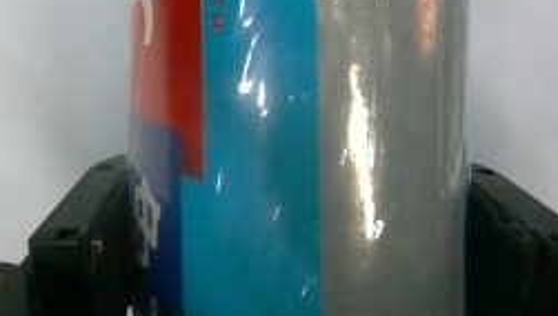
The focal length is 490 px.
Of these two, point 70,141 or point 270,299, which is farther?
point 70,141

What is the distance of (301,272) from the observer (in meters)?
0.061

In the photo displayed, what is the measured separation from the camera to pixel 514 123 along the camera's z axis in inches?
5.99

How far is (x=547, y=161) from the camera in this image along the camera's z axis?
15.4cm

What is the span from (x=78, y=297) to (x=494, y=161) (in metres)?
0.127

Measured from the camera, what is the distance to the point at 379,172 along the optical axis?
6.2 centimetres

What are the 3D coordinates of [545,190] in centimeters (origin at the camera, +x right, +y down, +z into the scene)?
(8.1, 1.0, 15.4)

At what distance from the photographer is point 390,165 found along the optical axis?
62 millimetres

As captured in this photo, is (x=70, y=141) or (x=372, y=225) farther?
(x=70, y=141)

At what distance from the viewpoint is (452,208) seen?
0.225ft

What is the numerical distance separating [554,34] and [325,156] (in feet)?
0.423

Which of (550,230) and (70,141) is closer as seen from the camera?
(550,230)

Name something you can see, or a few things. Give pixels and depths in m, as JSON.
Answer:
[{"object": "roll", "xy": [299, 168], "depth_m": 0.061}]

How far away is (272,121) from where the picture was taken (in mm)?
62

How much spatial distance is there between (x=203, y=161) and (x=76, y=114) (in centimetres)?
7.4

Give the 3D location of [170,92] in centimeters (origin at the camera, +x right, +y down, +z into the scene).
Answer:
(-1.5, -0.9, 6.7)

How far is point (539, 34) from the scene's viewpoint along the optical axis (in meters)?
0.155

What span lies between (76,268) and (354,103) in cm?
4.3
